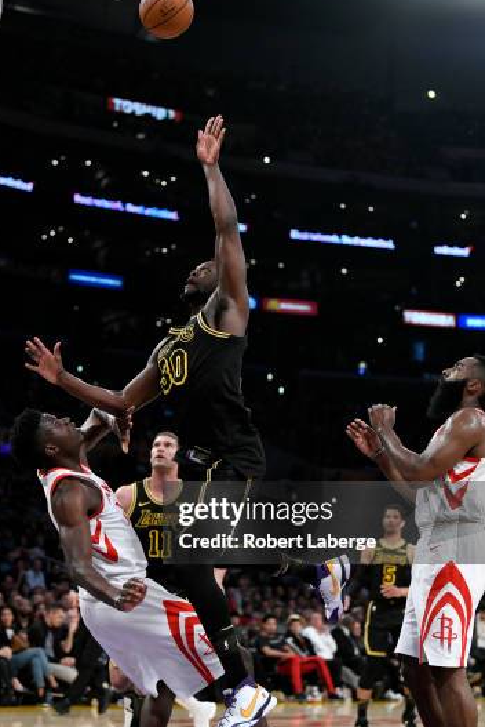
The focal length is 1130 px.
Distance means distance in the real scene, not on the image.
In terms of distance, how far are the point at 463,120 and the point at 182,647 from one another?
34745mm

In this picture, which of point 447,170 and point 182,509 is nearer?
point 182,509

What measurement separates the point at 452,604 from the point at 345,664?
1241 cm

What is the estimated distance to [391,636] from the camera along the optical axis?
41.5 ft

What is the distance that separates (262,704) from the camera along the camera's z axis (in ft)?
19.9

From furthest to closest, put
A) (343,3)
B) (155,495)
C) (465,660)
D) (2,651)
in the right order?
1. (343,3)
2. (2,651)
3. (155,495)
4. (465,660)

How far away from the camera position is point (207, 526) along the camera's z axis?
20.9 ft

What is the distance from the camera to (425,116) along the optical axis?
128ft

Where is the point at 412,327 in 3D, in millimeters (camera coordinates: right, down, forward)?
(6027, -1268, 40204)

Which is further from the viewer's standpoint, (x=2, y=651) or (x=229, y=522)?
(x=2, y=651)

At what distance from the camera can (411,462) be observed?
243 inches

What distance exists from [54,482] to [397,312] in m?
34.6

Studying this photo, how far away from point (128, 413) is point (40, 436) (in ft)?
2.14

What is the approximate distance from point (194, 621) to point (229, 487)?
2.67ft

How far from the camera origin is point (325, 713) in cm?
1529

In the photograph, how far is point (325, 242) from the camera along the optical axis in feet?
128

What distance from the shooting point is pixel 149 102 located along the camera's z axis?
36230 mm

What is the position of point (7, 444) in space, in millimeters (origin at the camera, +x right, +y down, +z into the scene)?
(-6499, 2249, 31195)

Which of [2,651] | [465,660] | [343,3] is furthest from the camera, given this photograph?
[343,3]

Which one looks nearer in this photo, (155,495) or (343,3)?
(155,495)

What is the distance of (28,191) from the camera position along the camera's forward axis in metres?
34.2

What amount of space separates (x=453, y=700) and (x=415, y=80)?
119 ft

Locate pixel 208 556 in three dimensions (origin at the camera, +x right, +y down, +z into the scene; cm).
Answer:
(-19, 108, 631)
